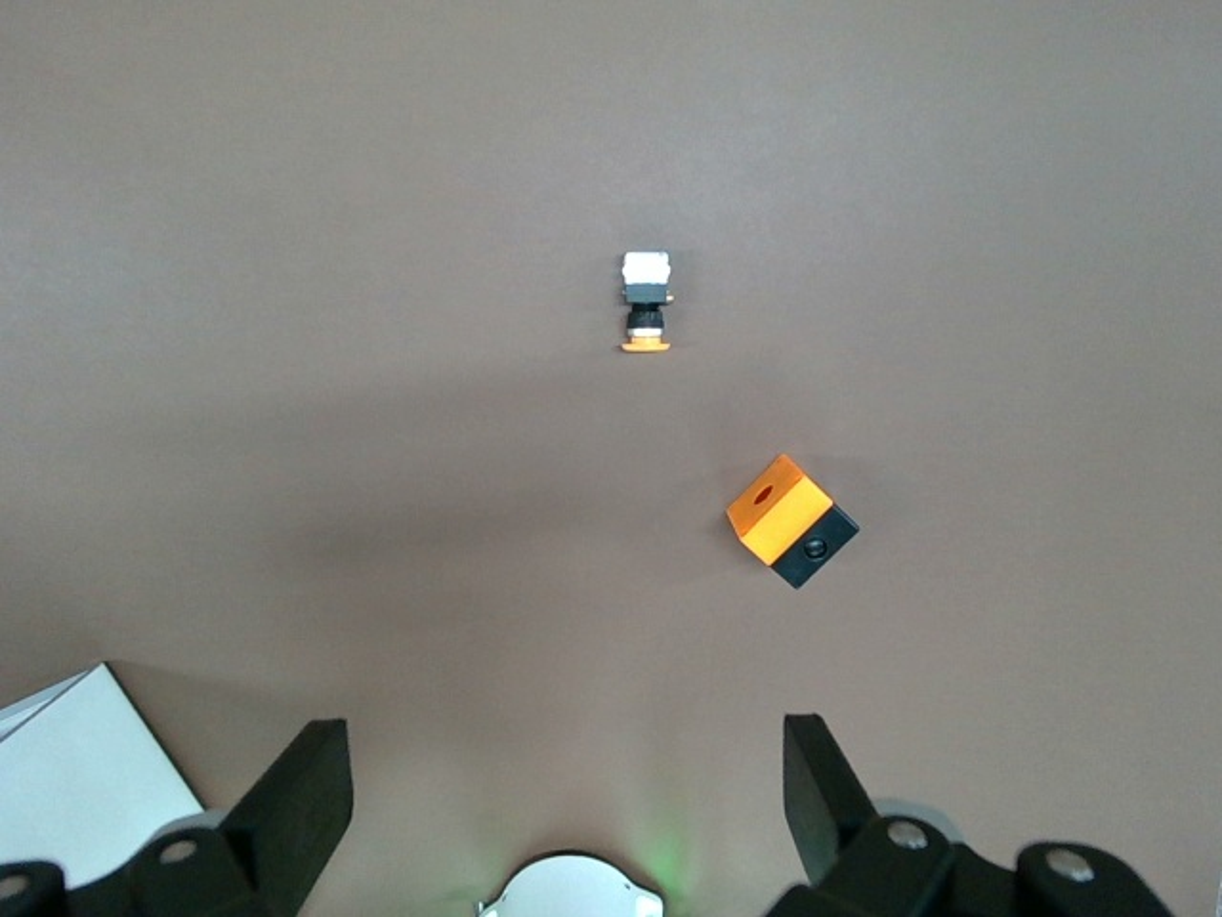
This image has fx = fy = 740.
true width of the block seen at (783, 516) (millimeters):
86
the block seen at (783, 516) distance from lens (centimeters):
57
